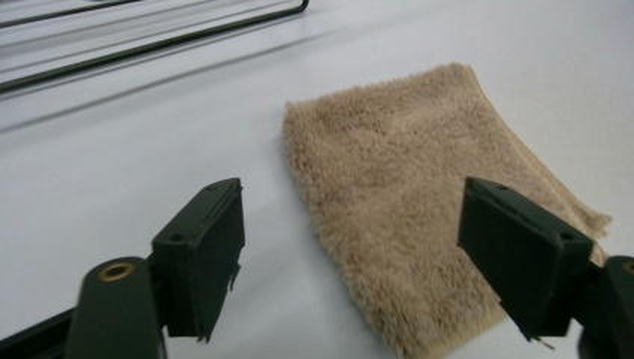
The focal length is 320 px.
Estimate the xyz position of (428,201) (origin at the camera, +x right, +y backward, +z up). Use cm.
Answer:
(5.3, -15.4, -1.1)

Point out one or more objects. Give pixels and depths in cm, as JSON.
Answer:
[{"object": "folded towel", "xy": [417, 217], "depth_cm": 14.9}]

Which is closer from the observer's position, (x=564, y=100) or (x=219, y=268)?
(x=219, y=268)

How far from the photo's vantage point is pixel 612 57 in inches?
10.06

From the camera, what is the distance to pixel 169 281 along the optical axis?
0.066m

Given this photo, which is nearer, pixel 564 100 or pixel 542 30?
pixel 564 100

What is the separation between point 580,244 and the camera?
64 millimetres

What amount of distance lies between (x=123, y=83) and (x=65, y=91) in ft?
0.090

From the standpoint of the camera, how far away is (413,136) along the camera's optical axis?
0.170 m

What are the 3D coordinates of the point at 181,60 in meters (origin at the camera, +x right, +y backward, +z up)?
(-0.078, -0.188, 0.069)

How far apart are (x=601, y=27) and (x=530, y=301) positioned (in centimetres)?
32.3

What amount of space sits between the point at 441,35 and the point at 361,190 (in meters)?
0.156

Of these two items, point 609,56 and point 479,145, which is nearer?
point 479,145

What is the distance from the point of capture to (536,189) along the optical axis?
171 millimetres

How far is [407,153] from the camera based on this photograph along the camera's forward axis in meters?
0.165

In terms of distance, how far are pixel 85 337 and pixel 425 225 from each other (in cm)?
13.1

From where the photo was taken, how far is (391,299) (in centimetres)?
13.4

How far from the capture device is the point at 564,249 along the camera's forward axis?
0.064m
